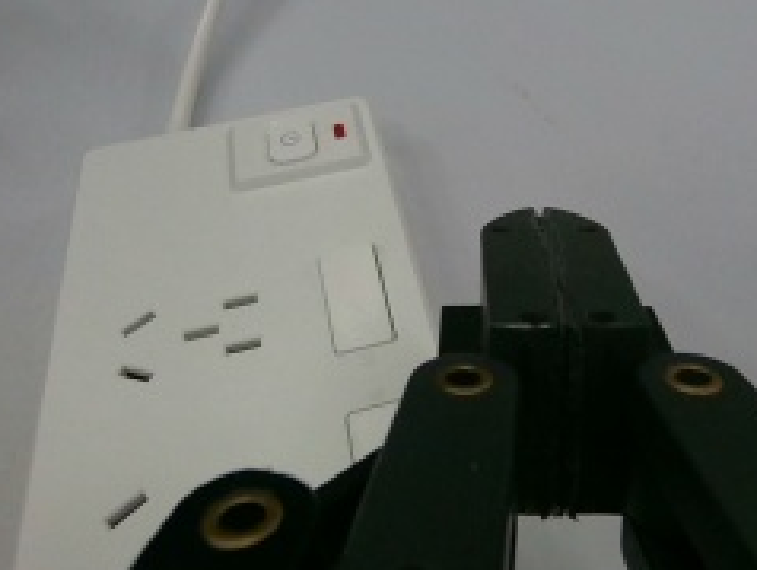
[INFO] measured distance the power strip at (243, 329) to the switch at (351, 272) (cm): 3
[INFO] the power strip at (243, 329) range from camera (cm): 15
[INFO] camera range to the switch at (351, 272) (cm): 16
